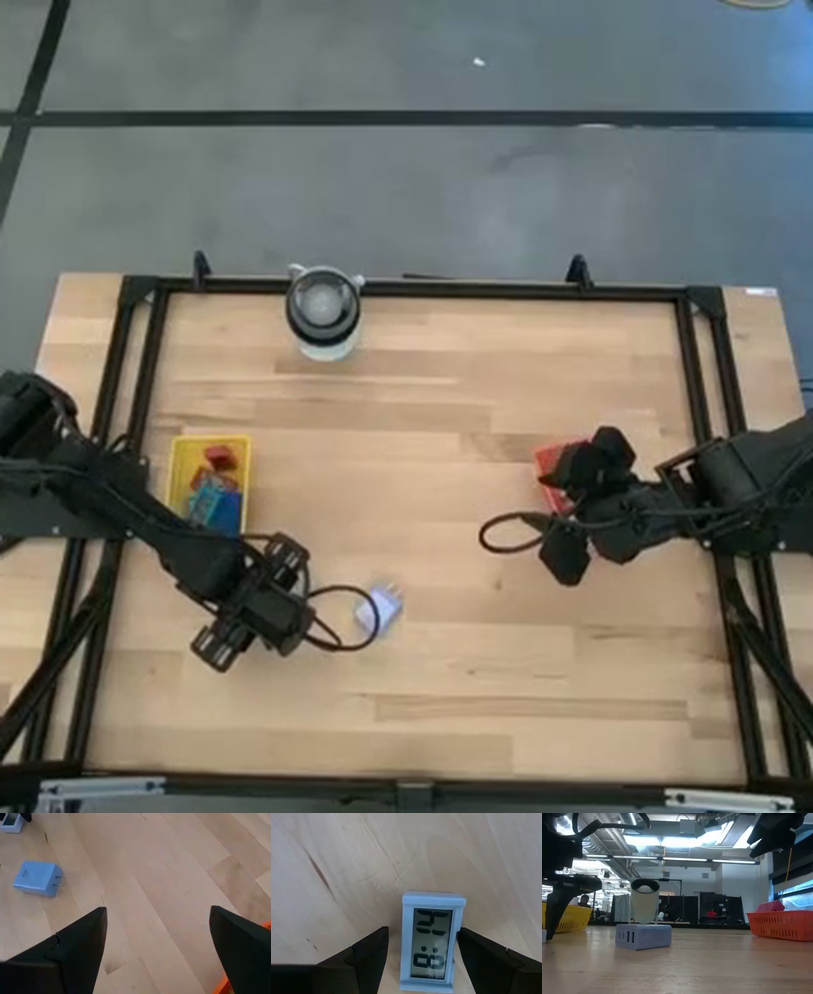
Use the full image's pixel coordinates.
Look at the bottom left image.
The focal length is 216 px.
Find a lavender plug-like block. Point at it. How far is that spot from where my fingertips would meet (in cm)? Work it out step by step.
Where the fingertips would meet: pixel (161, 917), depth ≈ 10.9 cm
Lavender plug-like block: pixel (38, 877), depth ≈ 31.1 cm
Ahead = object depth - fingertip depth = 31.1 - 10.9 = 20.2 cm
Right of the fingertips ≈ -15.8 cm
Down from the fingertips ≈ -2.3 cm
Total distance = √(ahead² + right² + down²) = √(20.2² + (-15.8)² + (-2.3)²) = 25.7 cm
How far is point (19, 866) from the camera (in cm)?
35.8
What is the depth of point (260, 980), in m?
0.068
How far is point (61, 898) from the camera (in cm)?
32.4
